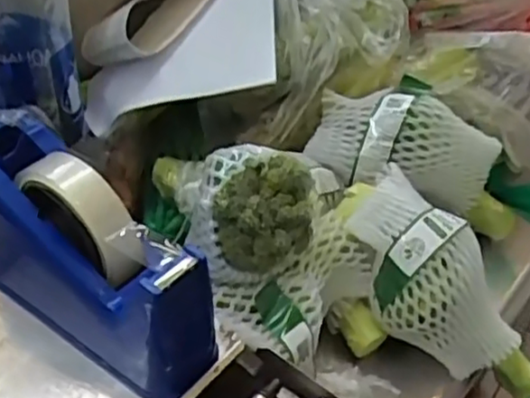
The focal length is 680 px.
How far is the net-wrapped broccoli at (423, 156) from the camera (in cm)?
64.2
